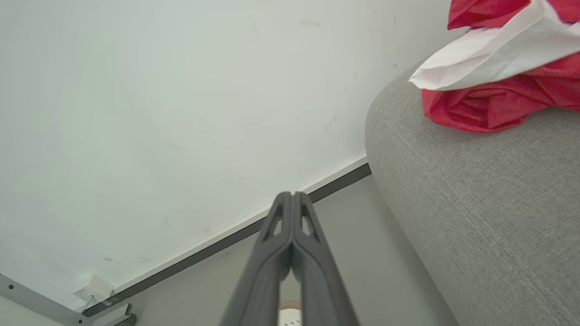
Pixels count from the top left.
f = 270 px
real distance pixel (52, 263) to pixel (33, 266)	7 cm
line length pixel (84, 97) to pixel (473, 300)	78 cm
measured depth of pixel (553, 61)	17 cm
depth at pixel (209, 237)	86 cm
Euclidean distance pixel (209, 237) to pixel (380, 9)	77 cm
